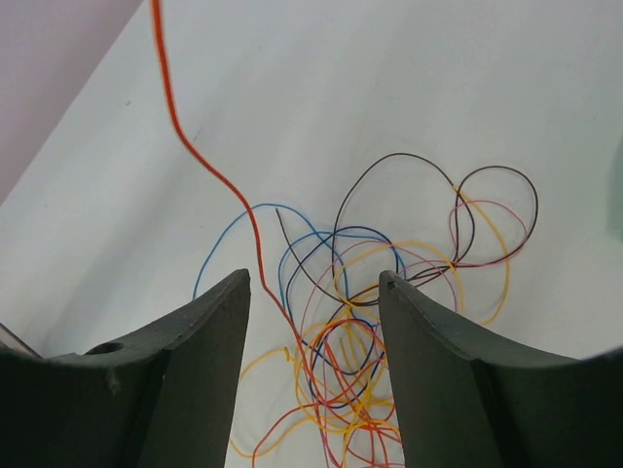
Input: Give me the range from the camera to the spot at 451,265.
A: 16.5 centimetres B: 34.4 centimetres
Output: B: 34.4 centimetres
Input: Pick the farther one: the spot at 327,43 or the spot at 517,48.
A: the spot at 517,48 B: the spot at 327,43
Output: B: the spot at 327,43
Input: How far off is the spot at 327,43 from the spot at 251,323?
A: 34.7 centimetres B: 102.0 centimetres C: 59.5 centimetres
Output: A: 34.7 centimetres
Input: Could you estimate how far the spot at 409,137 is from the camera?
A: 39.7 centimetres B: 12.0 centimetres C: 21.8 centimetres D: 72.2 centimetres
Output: A: 39.7 centimetres
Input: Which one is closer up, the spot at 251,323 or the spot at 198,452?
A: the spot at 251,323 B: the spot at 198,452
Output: B: the spot at 198,452
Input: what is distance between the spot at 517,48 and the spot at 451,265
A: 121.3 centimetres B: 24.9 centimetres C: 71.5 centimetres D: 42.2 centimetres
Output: B: 24.9 centimetres
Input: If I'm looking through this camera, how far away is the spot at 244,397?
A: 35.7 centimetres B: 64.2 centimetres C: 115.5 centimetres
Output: A: 35.7 centimetres
